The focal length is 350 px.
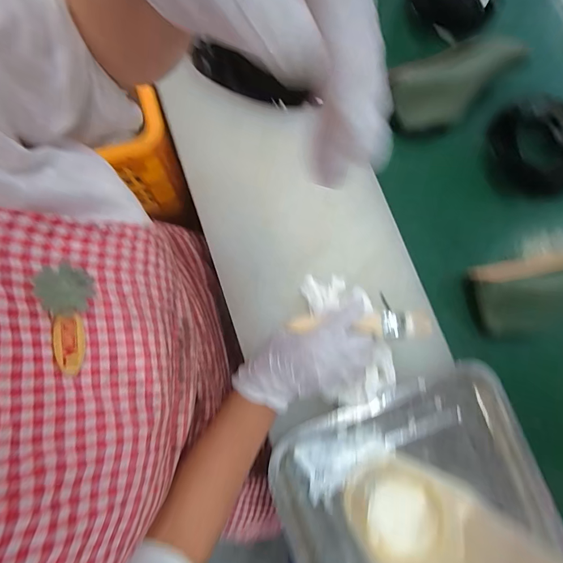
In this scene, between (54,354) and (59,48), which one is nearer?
(54,354)

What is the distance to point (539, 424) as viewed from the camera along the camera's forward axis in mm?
464

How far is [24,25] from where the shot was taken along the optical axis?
22.9cm

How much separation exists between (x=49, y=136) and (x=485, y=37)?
615 mm

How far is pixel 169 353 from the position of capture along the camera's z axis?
0.285m

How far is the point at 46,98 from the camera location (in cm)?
25.5

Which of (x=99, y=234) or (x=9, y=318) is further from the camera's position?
(x=99, y=234)

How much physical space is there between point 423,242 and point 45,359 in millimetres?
508

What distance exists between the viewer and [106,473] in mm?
217

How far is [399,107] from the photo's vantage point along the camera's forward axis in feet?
1.718

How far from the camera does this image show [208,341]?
0.437m

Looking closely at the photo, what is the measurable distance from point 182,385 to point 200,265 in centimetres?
20.7

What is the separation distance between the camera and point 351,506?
37.4cm

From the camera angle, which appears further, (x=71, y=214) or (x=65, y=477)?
(x=71, y=214)

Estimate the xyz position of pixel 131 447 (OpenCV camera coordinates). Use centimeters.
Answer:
(-10.1, 11.1, 23.2)

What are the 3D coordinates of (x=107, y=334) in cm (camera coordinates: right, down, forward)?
(-12.5, 3.8, 25.0)

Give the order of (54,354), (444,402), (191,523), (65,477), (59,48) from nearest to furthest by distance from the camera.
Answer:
(65,477), (54,354), (59,48), (191,523), (444,402)

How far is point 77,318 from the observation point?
0.240 m

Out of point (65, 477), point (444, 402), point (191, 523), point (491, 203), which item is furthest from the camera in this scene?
point (491, 203)

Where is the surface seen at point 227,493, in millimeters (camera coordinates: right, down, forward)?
(-50, 194, 317)

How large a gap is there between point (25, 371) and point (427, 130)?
594 millimetres

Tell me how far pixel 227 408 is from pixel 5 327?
0.212 m

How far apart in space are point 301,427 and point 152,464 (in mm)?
184
